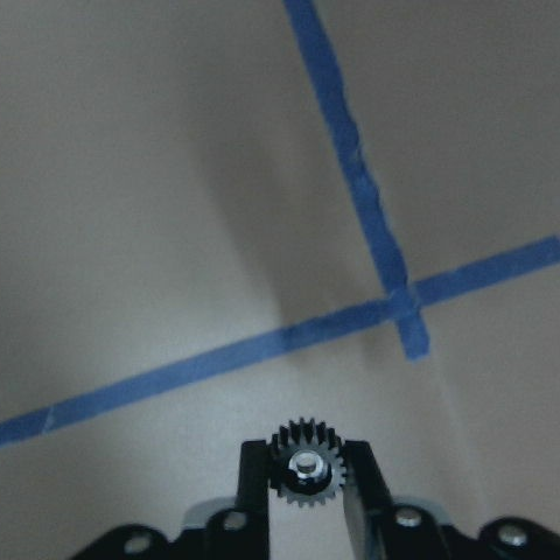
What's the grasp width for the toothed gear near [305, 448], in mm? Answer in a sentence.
To fit around the toothed gear near [305, 448], the fingers should spread 18 mm.
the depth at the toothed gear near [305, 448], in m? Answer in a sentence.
The depth of the toothed gear near [305, 448] is 0.142 m.
